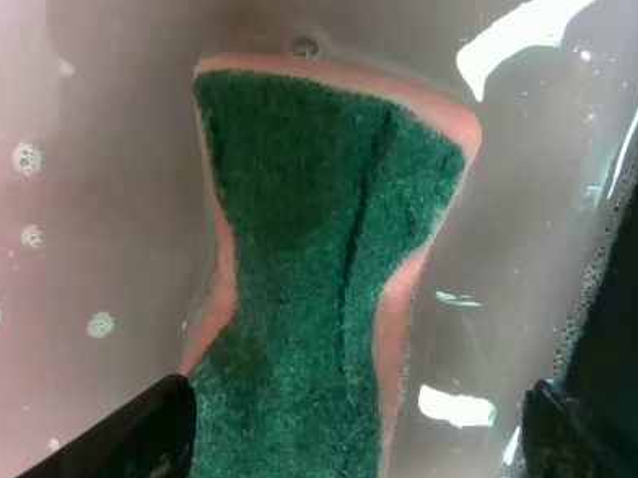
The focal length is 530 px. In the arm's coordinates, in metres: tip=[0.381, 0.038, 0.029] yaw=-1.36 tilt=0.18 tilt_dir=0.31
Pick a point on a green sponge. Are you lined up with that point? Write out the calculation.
Green sponge: at (337, 174)
Where the gripper would land: (355, 384)
Offset right in the image ≈ -0.004 m
Offset up in the image ≈ 0.041 m
Image right, in the arm's axes = (cos(yaw), sin(yaw)) = (cos(-1.36), sin(-1.36)) = (0.209, -0.978)
Image up, in the arm's axes = (-sin(yaw), cos(yaw)) = (0.978, 0.209)
Move = offset right × image right + offset up × image up = -0.004 × (0.209, -0.978) + 0.041 × (0.978, 0.209) = (0.039, 0.012) m
Goal = tip + move = (0.381, 0.038) + (0.039, 0.012) = (0.420, 0.050) m
Distance to move = √(0.039² + 0.012²) = 0.041 m
Lined up (within 0.02 m)? 0.041 ≥ 0.02, so no
